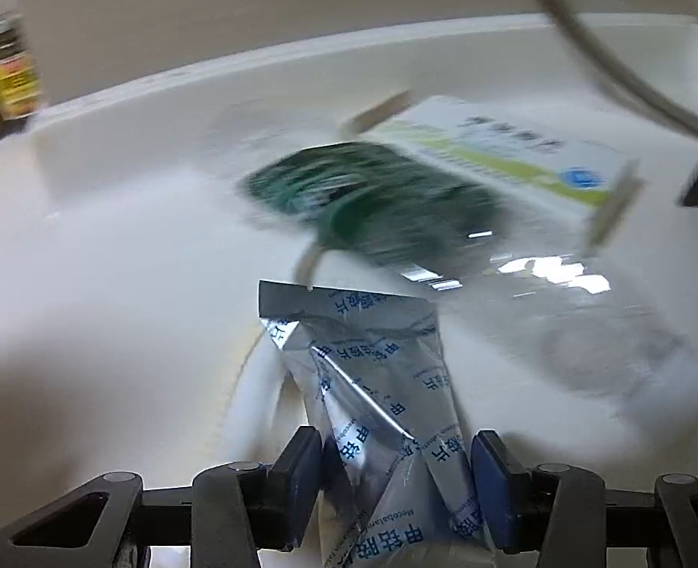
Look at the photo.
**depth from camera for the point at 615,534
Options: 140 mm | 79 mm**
79 mm

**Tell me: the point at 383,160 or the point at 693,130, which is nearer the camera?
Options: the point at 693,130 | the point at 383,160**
the point at 383,160

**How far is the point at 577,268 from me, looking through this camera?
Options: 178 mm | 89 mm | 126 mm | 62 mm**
178 mm

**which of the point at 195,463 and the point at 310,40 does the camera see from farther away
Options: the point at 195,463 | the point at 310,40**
the point at 310,40

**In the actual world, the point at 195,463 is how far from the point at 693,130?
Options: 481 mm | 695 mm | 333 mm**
333 mm

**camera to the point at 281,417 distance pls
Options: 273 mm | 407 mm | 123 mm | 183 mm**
183 mm

